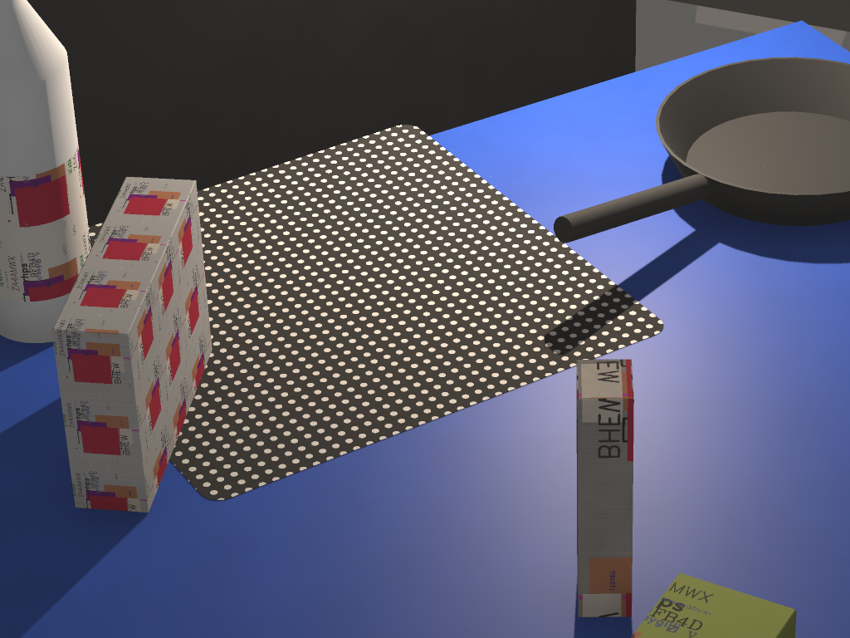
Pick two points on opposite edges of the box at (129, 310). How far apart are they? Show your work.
True size: about 24.8 cm
Opposite edges: (118, 193), (148, 512)
Size in the image = sqrt((148 - 118)^2 + (512 - 193)^2) = 320 px
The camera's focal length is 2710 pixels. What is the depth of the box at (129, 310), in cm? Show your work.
Distance from the camera = focal length * true size / size in the image = 2710 * 24.8 / 320 = 210.0 cm
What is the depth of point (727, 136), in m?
2.40
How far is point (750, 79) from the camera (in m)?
2.43
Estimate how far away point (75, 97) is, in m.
2.59
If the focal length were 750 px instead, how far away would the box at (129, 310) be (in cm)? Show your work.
Distance from the camera = focal length * true size / size in the image = 750 * 24.8 / 320 = 58.1 cm
